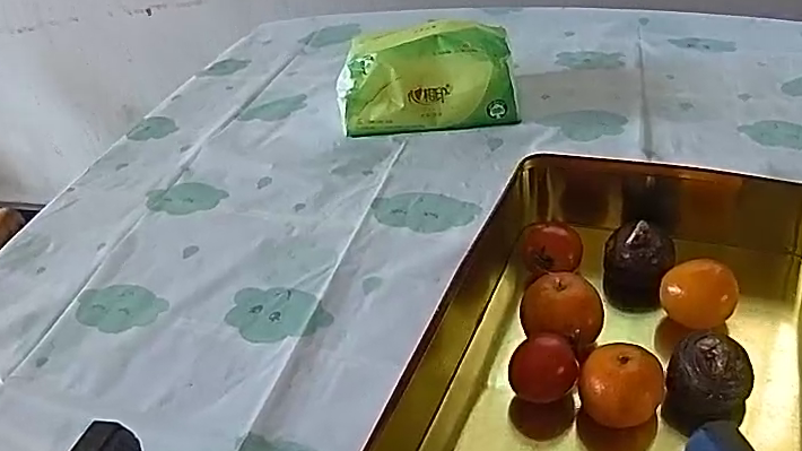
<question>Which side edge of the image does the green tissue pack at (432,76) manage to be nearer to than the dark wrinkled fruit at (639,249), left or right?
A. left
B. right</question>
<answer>A.</answer>
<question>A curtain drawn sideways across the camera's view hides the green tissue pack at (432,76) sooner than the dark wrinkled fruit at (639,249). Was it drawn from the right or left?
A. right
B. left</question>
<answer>B.</answer>
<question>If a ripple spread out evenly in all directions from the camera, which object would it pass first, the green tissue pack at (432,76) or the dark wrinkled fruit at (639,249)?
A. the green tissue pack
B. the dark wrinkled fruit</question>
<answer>B.</answer>
